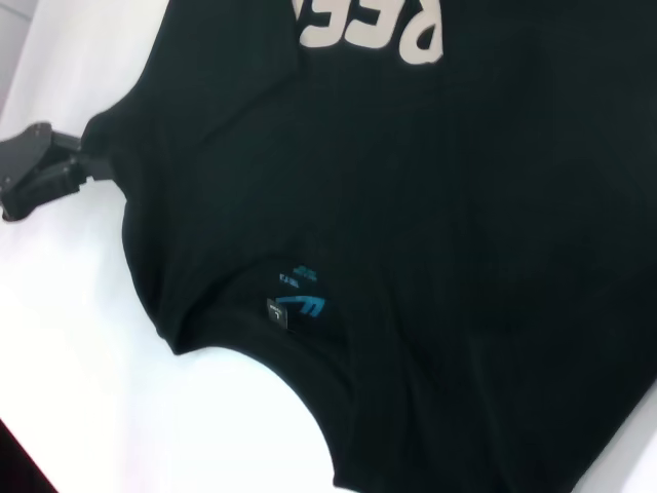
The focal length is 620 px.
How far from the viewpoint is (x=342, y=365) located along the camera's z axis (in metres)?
0.321

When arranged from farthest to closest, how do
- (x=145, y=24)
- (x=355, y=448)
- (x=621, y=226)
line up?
1. (x=145, y=24)
2. (x=355, y=448)
3. (x=621, y=226)

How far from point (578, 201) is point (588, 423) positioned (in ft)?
0.292

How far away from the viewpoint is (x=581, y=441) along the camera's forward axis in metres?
0.242

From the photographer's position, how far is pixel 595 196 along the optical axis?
257mm

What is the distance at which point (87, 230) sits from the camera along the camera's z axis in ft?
1.728

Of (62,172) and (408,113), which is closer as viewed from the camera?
(408,113)

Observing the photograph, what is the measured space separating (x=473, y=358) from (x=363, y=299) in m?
0.069

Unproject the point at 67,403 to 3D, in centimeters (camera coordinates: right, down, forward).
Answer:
(-21.0, 12.2, 49.4)

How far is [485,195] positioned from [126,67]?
377 millimetres

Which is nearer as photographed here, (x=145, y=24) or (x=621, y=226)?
(x=621, y=226)

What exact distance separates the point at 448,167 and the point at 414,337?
84mm

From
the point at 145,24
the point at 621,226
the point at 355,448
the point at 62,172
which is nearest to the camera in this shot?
the point at 621,226

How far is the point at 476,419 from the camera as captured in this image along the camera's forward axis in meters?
0.268

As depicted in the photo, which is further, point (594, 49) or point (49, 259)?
point (49, 259)

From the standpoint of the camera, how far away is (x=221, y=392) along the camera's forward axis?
38.1cm

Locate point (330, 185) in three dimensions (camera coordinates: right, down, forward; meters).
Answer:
(-0.002, -0.036, 0.354)

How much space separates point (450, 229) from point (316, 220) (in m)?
0.088

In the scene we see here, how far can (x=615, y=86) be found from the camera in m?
0.261

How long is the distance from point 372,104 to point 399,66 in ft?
0.081

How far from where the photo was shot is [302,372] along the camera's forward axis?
1.108 feet

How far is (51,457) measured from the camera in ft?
1.616

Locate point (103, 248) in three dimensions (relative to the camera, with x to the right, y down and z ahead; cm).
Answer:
(-18.6, 0.0, 50.4)
